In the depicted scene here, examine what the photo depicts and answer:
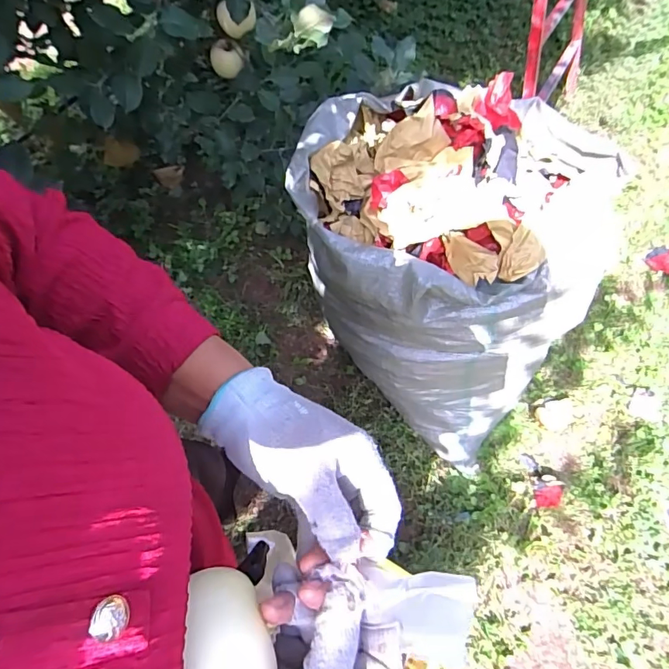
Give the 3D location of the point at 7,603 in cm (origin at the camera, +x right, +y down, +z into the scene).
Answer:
(-11.0, 9.0, 15.4)

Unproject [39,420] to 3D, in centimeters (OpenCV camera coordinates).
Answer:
(-11.3, 3.3, 17.5)

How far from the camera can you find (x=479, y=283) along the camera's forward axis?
0.76 meters

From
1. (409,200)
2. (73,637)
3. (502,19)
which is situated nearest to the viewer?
(73,637)

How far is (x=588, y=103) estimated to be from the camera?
2135 millimetres

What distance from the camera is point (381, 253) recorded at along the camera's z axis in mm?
778

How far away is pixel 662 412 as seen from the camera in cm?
141.6

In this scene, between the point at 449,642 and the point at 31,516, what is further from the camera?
the point at 449,642

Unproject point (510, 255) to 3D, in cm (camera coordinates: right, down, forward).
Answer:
(29.8, -13.4, 77.6)

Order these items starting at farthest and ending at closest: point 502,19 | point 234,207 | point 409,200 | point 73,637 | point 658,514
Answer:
point 502,19 > point 234,207 > point 658,514 > point 409,200 > point 73,637

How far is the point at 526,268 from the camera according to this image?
0.78 meters

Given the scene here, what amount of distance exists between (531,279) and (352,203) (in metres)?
0.35

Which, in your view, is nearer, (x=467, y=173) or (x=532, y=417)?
(x=467, y=173)

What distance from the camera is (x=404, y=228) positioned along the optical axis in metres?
0.84

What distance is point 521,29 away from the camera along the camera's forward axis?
2.28 m

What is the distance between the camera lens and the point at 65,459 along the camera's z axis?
179 millimetres

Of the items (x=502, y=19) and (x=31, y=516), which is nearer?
(x=31, y=516)

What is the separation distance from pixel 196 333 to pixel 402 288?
1.692 feet

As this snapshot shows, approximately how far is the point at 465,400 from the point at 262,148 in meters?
0.91

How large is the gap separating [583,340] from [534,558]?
0.73 m

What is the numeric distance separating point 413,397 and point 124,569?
105.7 centimetres

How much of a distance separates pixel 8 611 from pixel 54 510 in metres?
0.03

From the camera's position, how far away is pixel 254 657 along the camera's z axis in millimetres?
220
